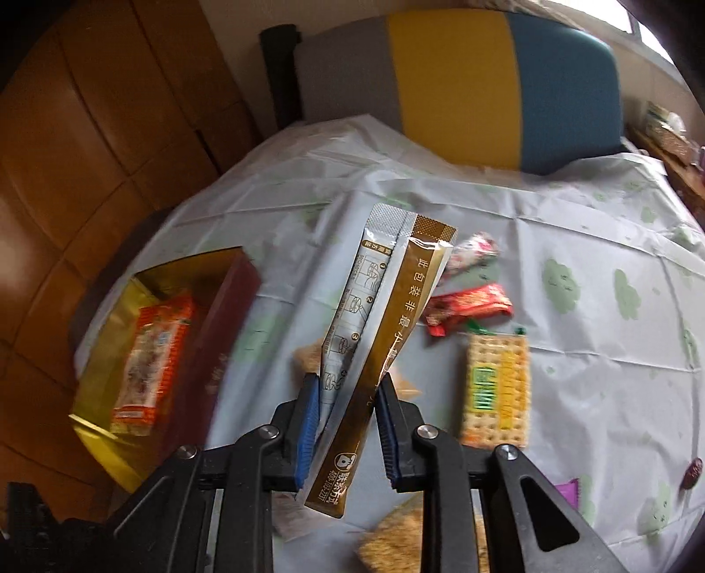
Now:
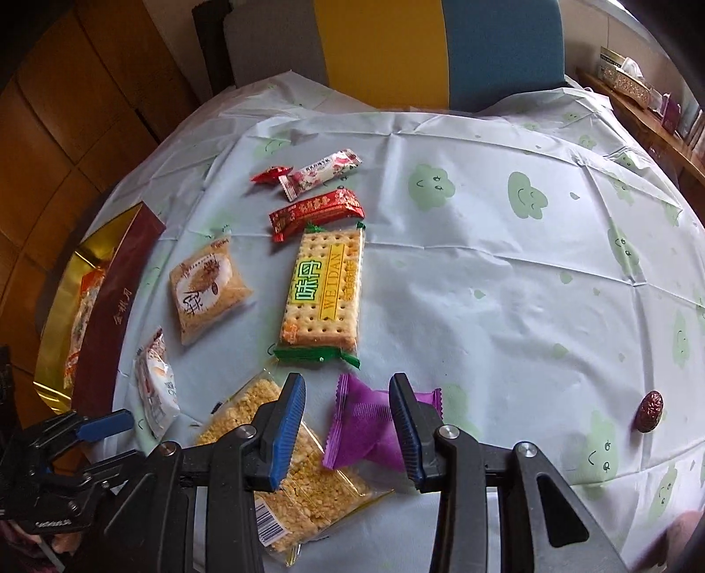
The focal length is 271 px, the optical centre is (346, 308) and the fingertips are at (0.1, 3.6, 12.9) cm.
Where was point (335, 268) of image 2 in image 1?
[509, 377]
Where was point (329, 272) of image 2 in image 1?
[504, 381]
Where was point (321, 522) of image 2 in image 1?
out of view
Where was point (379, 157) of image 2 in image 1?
[511, 245]
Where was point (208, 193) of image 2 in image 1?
[328, 254]
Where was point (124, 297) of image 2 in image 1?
[219, 363]
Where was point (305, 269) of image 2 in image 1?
[480, 376]
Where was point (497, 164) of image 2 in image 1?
[603, 260]
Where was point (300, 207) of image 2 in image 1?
[458, 300]
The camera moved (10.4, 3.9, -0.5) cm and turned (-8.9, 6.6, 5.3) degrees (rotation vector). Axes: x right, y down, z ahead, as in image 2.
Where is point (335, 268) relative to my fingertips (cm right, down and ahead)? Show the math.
Same point in image 1: (509, 377)
Lens distortion: too large to triangulate
Depth ≈ 18.2 cm
Right of the camera = (x − centre x) × depth ÷ focal length = (335 − 346) × 18.2 ÷ 271 = -0.7 cm
Down from the camera = (y − centre y) × depth ÷ focal length = (268 − 308) × 18.2 ÷ 271 = -2.7 cm
Offset = (right, down, depth) − fingertips = (-0.7, -2.7, 18.2) − (0.1, 3.6, 12.9) = (-0.8, -6.3, 5.3) cm
Is that point where the fingertips would close? no
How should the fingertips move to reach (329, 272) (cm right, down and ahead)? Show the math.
Same point in image 1: (504, 381)
Lens distortion: too large to triangulate
Depth ≈ 18.1 cm
Right of the camera = (x − centre x) × depth ÷ focal length = (329 − 346) × 18.1 ÷ 271 = -1.1 cm
Down from the camera = (y − centre y) × depth ÷ focal length = (272 − 308) × 18.1 ÷ 271 = -2.4 cm
Offset = (right, down, depth) − fingertips = (-1.1, -2.4, 18.1) − (0.1, 3.6, 12.9) = (-1.2, -6.0, 5.2) cm
Is that point where the fingertips would close? no
